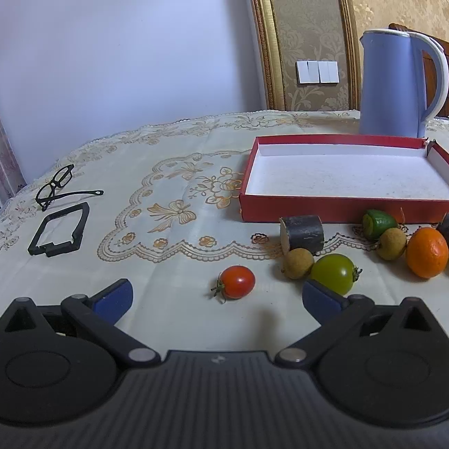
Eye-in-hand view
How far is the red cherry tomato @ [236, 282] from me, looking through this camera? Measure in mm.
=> About 191 millimeters.
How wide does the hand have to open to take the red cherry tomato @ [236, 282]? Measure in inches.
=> About 1 inch.
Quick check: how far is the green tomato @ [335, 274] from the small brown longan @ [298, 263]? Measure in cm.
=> About 3 centimeters.
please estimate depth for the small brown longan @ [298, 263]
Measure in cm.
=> About 19 centimeters.
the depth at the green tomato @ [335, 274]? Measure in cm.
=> About 17 centimeters.
